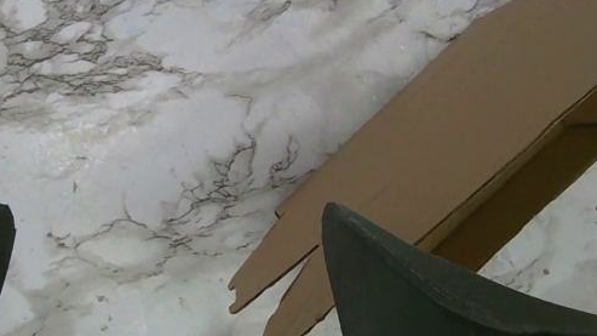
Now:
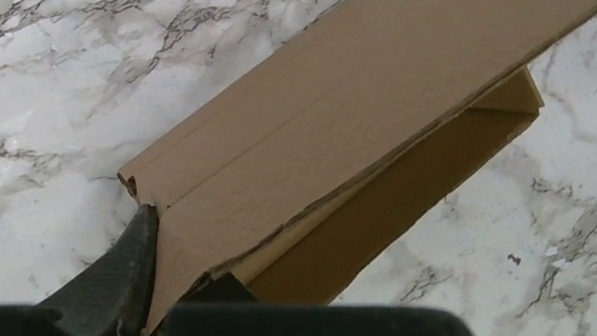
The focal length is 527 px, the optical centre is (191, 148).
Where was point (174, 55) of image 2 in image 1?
[304, 0]
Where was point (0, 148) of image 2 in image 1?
[158, 64]
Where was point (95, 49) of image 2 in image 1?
out of view
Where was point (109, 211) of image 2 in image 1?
[238, 124]
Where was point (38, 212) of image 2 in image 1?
[182, 118]
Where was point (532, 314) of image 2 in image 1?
out of view
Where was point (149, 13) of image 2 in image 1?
out of view
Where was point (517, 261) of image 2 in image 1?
out of view
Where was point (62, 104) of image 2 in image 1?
[209, 34]
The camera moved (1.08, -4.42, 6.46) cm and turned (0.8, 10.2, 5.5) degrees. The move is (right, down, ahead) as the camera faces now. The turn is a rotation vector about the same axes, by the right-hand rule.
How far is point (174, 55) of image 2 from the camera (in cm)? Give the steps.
In image 1: (304, 0)
Lens distortion: small
With the camera's turn undone = (304, 0) rotated by (-0.8, -10.2, -5.5) degrees = (194, 5)
Shift in y = 5 - 55 = -50 px
Pixels from centre = 5 - 148 = -143 px
Depth = (focal length * move down - pixels from centre * move ahead) / shift = (527 * (-4.42) - (-143) * 6.46) / (-50) = (-2329.34 - (-923.78)) / (-50) = -1405.56 / (-50) = 28.1 cm
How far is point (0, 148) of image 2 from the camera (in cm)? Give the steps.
In image 1: (158, 64)
Lens distortion: small
With the camera's turn undone = (158, 64) rotated by (-0.8, -10.2, -5.5) degrees = (54, 77)
Shift in y = 77 - 148 = -71 px
Pixels from centre = 77 - 148 = -71 px
Depth = (focal length * move down - pixels from centre * move ahead) / shift = (527 * (-4.42) - (-71) * 6.46) / (-71) = (-2329.34 - (-458.66)) / (-71) = -1870.68 / (-71) = 26.3 cm
